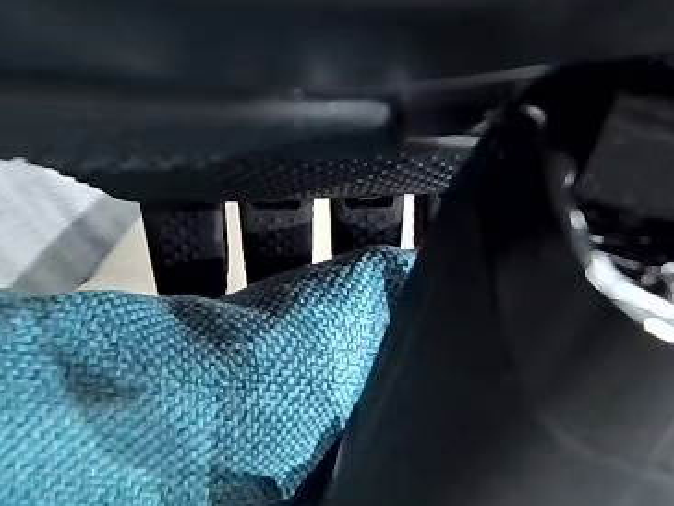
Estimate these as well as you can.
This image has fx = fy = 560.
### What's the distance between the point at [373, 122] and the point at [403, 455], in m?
0.042 metres

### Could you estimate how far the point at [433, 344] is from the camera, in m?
0.067 metres

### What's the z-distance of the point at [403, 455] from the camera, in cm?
7.2 centimetres

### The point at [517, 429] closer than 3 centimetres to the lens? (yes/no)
No

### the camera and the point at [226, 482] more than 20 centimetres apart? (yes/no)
No

